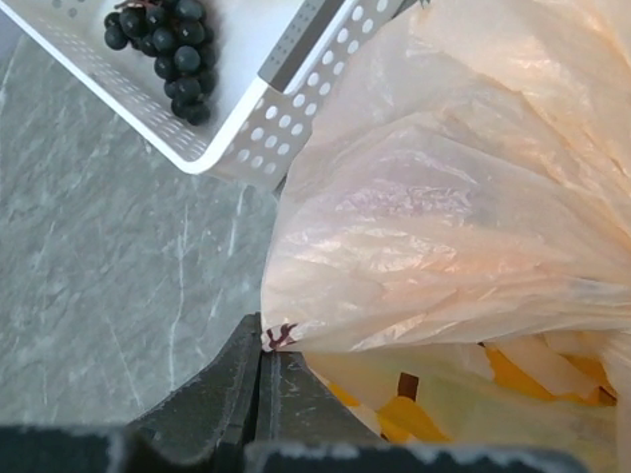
Please report the distance between the lens and the white basket at (100,84). (Unit: cm) -> approximately 37.2 centimeters
Can you tell if the point at (460,287) is closer to the camera than the point at (39,344)? -> yes
Which lies at a shorter distance from the camera: the point at (330,400) or the point at (173,338)? -> the point at (330,400)
What distance is there between the white basket at (100,84) and the point at (39,344)? (Unit: cm) -> approximately 23.8 centimeters
Quick one: depth of the point at (338,225)? (Unit: cm) -> approximately 12.2 centimeters
What distance is the point at (365,234) from the camera at? (Unit: cm) -> approximately 12.0 centimeters
what is distance of the point at (554,291) to the camera
(Unit: cm) -> approximately 11.2 centimeters
How far is it from the point at (460,287) over to the point at (554,291)? (Unit: cm) -> approximately 1.8 centimeters
